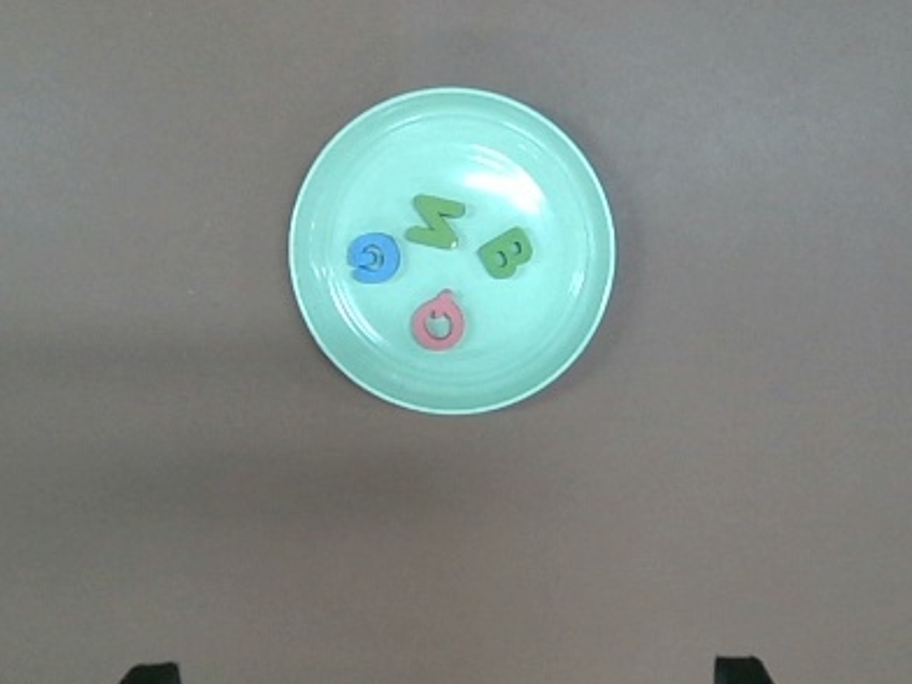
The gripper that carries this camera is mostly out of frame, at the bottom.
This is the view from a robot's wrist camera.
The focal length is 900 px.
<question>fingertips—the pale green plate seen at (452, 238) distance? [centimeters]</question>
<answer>42.5</answer>
